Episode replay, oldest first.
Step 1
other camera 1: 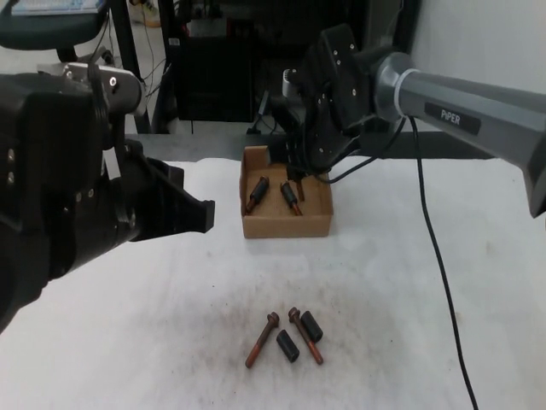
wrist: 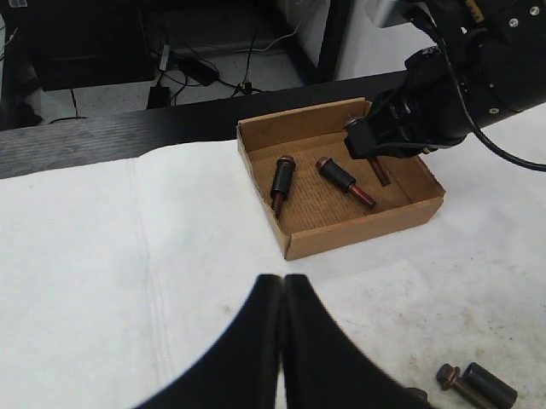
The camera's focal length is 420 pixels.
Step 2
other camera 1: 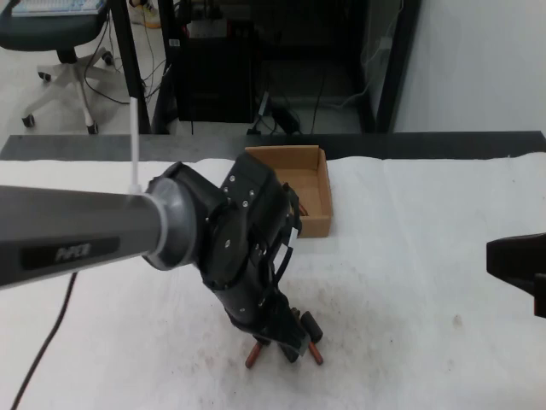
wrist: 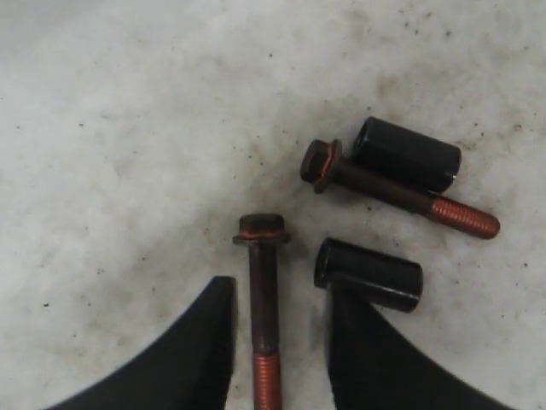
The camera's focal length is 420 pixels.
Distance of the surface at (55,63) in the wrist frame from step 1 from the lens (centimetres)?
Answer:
149.3 centimeters.
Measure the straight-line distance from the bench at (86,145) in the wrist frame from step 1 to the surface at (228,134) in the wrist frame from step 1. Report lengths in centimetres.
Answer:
15.0 centimeters.
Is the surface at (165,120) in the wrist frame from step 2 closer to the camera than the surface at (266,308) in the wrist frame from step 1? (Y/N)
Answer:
N.
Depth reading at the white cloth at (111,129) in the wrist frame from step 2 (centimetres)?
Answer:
15.5 centimeters.
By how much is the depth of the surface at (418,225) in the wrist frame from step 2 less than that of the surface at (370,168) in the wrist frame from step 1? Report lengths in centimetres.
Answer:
29.8 centimeters.
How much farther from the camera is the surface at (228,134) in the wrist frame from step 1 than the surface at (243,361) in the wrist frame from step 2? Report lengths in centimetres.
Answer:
32.7 centimeters.
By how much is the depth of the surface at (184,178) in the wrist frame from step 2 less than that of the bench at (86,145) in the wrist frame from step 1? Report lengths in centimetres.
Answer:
29.5 centimeters.
